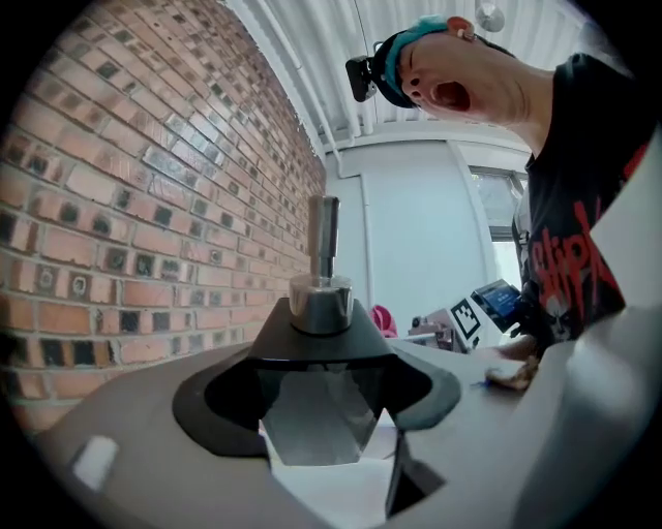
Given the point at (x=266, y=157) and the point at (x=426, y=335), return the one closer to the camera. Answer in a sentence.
The point at (x=426, y=335) is the nearer one.
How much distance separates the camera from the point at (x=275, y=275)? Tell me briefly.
Depth: 27.5 inches.
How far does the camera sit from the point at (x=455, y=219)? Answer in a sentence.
I'd say 43.0 inches.
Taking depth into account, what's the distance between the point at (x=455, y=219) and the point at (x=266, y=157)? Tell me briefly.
Looks like 55.5 inches.
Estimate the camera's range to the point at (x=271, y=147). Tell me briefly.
25.4 inches from the camera.
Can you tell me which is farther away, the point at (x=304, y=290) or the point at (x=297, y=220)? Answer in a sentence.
The point at (x=297, y=220) is the farther one.
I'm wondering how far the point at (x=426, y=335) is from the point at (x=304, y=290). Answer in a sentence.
I'd say 7.1 inches.
